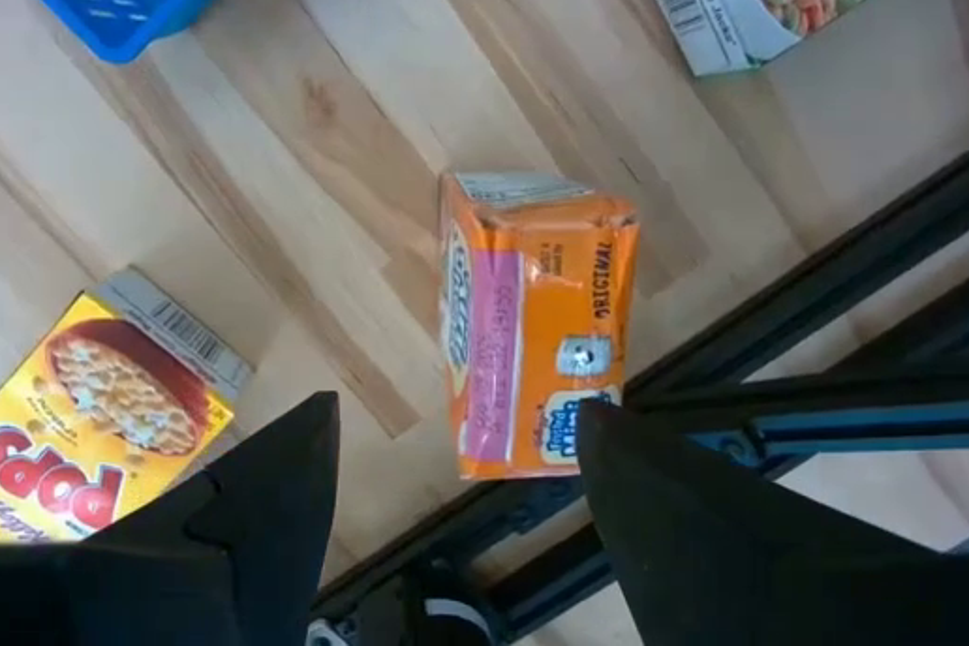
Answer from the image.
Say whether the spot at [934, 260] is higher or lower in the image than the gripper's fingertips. higher
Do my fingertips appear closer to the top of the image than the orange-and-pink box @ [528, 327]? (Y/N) N
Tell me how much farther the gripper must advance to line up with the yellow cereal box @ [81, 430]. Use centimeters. 10.7 centimeters
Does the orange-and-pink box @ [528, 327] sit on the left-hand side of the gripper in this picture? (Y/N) N
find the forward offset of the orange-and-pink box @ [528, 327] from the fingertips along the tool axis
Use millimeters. 36 millimeters
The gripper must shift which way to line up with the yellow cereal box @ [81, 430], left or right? left
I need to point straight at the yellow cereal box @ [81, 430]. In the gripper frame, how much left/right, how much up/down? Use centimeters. 13.5 centimeters to the left; 6.7 centimeters down
